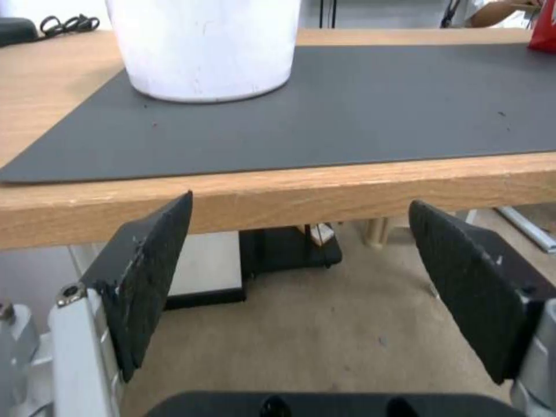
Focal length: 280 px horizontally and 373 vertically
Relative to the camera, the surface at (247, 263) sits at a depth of 1214 millimeters.
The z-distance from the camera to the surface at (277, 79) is 321 millimeters.
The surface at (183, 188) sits 182 millimeters from the camera.
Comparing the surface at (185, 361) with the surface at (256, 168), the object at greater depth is the surface at (185, 361).
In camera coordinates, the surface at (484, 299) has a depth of 84 millimeters.
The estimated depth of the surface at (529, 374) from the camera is 72 millimeters.
